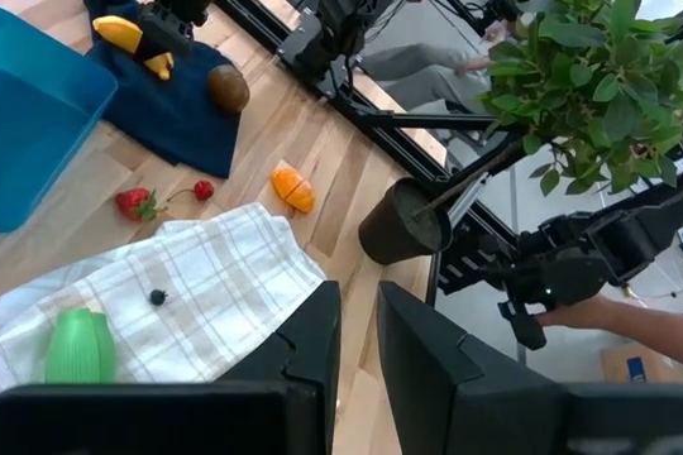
Prompt: nearest to the jaws — the strawberry near (135, 201) or the dark berry? Use a full sentence.
Response: Relative to the fingertips, the closer of the strawberry near (135, 201) and the dark berry is the dark berry.

Prompt: How far in front of the end effector tip, along its axis, is the cloth near (237, 273)? Use a full sentence.
Response: The approach depth from the fingertips to the cloth near (237, 273) is about 31.5 cm.

Prompt: Compute the lateral displacement of the cloth near (237, 273) from the center of the fingertips. Use a full sentence.
Response: Measured sideways from the fingers, the position of the cloth near (237, 273) is 11.2 cm left.

